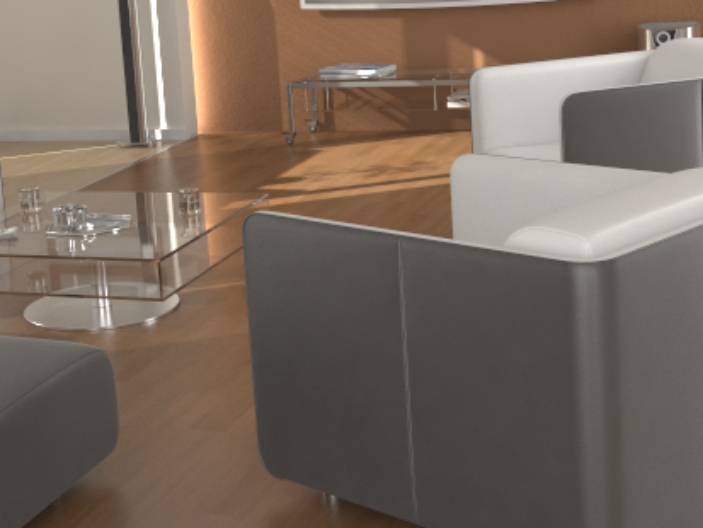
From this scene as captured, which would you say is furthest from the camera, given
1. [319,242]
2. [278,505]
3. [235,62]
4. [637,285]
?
[235,62]

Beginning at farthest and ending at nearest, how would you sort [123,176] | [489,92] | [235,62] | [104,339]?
1. [235,62]
2. [123,176]
3. [489,92]
4. [104,339]

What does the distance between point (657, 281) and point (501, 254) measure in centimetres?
29

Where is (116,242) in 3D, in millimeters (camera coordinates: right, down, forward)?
(-728, -64, 4654)

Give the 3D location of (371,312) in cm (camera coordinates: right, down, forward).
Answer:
(4, 10, 312)

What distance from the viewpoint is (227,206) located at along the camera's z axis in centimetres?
507

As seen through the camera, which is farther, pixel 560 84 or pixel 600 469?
pixel 560 84

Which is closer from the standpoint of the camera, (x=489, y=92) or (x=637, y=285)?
(x=637, y=285)

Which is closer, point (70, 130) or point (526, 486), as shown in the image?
point (526, 486)

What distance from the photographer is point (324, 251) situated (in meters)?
3.18

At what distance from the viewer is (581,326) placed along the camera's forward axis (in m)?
2.78

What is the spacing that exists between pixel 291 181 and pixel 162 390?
9.35 ft

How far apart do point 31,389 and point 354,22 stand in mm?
5096

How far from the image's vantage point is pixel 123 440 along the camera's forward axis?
3.85 metres

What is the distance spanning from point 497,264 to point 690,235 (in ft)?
1.23

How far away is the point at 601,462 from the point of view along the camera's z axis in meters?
2.84

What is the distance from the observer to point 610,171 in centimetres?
353

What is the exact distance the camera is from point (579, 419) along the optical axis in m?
2.83

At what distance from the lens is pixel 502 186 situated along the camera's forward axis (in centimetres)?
372

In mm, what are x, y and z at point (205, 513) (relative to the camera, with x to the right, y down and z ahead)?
(-328, 553, 3397)

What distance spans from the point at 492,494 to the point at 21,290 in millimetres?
2096

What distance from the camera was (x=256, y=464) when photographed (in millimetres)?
3665

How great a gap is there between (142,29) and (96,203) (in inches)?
122
